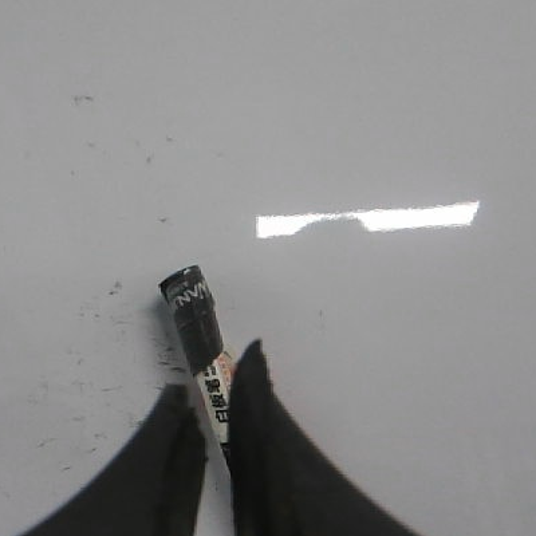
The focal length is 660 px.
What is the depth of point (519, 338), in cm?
32.8
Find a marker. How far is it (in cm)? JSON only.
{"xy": [185, 290], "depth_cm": 29.8}
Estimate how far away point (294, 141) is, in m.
0.327
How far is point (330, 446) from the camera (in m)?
0.327
